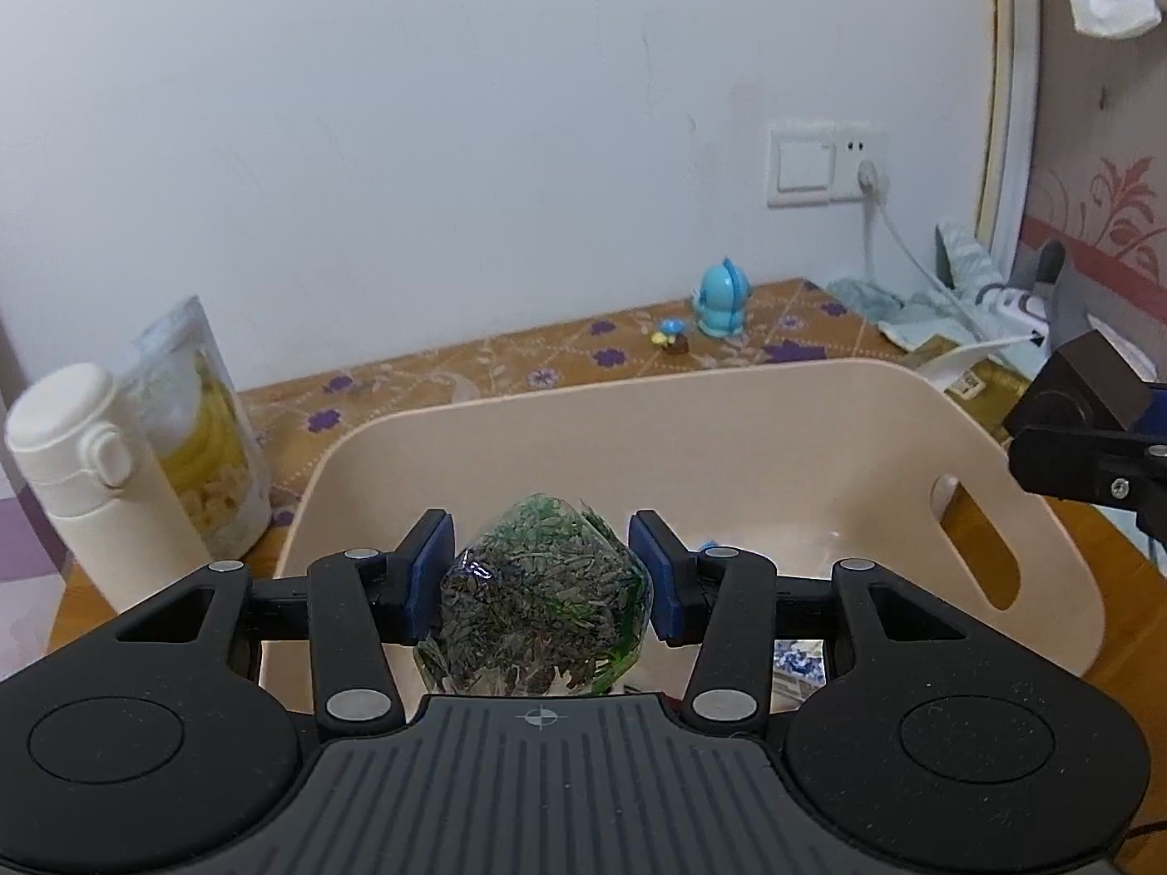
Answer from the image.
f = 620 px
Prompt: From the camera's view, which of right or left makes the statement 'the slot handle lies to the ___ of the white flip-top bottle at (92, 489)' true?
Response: right

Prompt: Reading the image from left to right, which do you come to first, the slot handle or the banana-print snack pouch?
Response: the banana-print snack pouch

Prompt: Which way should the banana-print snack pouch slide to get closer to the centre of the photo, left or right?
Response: right

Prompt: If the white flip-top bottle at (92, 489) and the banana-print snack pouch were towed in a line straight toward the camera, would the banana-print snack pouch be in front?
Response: no

